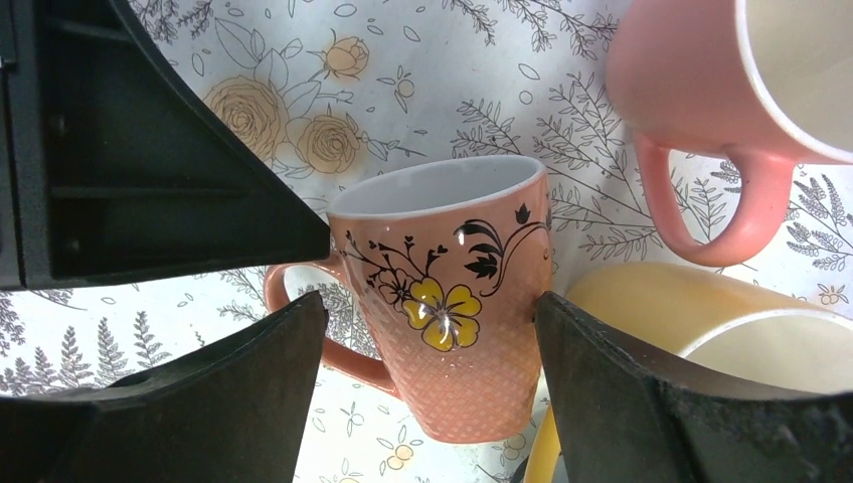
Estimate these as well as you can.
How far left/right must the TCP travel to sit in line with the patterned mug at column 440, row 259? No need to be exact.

4 mm to the right

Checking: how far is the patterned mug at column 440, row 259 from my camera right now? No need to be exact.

approximately 127 mm

